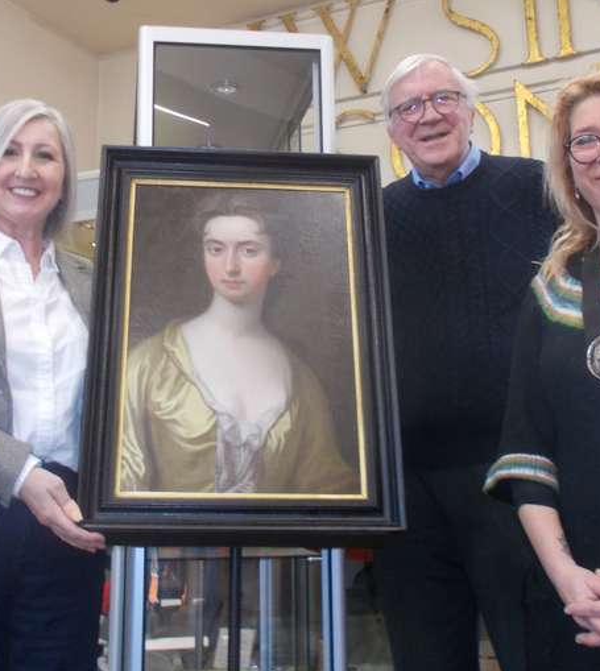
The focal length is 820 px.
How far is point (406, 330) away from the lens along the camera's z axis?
1.53m

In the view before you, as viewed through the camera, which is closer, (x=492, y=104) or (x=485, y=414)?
(x=485, y=414)

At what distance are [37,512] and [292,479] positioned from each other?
0.40 meters

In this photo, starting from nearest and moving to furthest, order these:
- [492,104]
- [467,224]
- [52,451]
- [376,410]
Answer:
[376,410] < [52,451] < [467,224] < [492,104]

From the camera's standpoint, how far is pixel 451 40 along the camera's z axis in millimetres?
4370

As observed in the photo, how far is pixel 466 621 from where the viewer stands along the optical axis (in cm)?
149

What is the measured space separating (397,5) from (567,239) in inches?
144

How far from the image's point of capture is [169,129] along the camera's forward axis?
182cm

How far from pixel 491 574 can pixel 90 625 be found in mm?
686

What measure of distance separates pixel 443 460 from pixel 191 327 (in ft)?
1.96

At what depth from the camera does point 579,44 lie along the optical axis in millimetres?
4101

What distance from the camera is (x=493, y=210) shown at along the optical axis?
1560 mm

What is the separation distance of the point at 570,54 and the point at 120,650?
11.4 ft

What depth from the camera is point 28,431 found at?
1.28 metres

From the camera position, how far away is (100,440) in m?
0.99

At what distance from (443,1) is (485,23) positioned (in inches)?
10.3

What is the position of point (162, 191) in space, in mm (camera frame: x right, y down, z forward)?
(-189, -197, 1144)

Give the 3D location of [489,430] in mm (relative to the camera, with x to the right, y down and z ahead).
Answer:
(334, 167, 1433)

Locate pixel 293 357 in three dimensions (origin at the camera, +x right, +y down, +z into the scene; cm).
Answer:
(-1, 3, 107)

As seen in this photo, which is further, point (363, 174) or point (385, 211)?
point (385, 211)

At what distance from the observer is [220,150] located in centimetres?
118

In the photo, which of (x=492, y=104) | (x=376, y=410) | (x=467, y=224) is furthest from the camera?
(x=492, y=104)

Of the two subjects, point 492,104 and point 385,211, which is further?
point 492,104
